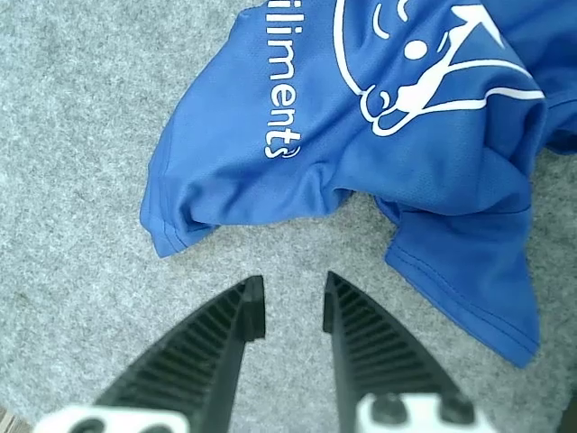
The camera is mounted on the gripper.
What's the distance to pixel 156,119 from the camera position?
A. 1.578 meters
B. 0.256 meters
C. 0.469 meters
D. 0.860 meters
B

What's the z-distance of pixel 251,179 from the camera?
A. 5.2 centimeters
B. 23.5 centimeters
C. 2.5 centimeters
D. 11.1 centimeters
B

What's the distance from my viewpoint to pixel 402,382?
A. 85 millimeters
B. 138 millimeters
A

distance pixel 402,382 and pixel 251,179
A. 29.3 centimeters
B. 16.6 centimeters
B

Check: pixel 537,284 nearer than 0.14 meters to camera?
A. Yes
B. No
B

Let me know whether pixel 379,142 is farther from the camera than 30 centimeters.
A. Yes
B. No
B

